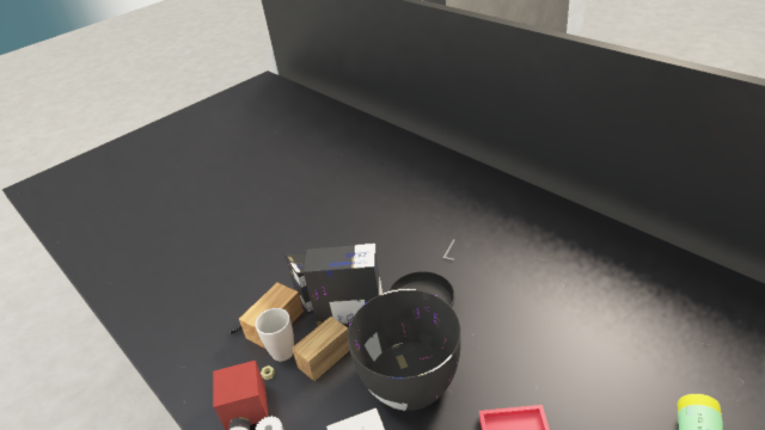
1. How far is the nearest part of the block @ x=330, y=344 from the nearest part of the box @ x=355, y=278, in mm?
5 millimeters
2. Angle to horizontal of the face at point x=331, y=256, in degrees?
0 degrees
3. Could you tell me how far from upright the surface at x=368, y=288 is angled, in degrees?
0 degrees
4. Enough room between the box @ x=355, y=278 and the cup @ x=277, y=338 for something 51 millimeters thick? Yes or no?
no
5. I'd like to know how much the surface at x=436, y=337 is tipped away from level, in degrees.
71 degrees
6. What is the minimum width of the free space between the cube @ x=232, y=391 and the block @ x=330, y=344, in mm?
51 millimeters
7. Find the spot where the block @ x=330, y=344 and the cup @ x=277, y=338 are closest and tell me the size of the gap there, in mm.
17 millimeters
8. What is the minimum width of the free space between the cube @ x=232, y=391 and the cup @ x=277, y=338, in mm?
35 millimeters
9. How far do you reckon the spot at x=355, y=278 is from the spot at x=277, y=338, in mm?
136 millimeters
